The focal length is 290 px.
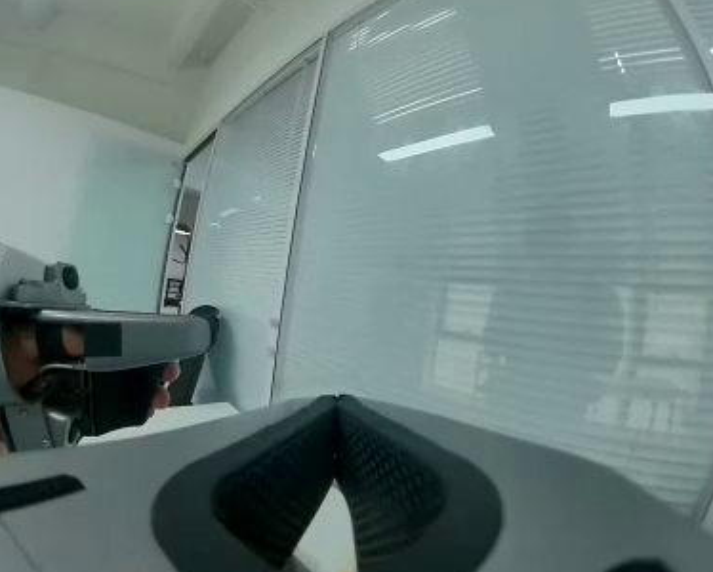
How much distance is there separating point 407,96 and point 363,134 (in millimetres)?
164

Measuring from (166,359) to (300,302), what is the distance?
2.360ft

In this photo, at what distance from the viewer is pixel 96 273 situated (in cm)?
179.0

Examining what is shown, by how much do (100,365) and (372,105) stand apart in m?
0.868

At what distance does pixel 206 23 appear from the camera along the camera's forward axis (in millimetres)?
1582

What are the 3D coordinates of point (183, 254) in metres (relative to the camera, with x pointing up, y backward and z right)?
(0.262, -2.296, -1.527)

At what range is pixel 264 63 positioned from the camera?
50.48 inches

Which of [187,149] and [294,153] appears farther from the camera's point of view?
[187,149]

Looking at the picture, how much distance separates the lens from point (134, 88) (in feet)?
5.795

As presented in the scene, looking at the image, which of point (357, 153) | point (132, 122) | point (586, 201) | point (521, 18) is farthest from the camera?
point (132, 122)

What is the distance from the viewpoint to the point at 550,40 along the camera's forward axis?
0.425 metres

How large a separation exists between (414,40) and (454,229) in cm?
59.2

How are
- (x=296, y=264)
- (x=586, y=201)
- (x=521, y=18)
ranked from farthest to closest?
(x=296, y=264) > (x=521, y=18) > (x=586, y=201)

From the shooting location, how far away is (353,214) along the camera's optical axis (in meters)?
0.760

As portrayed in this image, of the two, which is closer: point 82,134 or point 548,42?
point 548,42

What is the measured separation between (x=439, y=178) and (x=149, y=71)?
291.5cm

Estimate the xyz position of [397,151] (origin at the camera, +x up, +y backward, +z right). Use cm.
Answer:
(33.7, -68.1, 10.7)

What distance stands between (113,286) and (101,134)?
4.175 ft

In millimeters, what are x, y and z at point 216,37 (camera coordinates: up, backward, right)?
(2187, -1843, -1210)

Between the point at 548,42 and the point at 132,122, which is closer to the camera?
the point at 548,42

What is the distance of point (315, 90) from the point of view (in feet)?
3.018

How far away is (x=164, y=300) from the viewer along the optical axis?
7.301 feet

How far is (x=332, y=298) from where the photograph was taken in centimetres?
78.0
